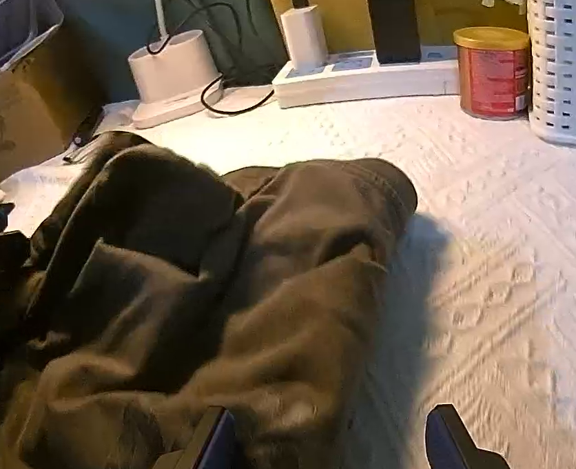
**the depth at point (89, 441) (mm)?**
126

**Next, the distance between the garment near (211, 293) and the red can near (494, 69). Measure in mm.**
242

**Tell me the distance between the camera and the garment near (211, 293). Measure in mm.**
172

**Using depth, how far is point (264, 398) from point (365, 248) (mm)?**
73

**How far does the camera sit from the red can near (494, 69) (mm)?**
259

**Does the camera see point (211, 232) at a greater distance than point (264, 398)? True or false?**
true

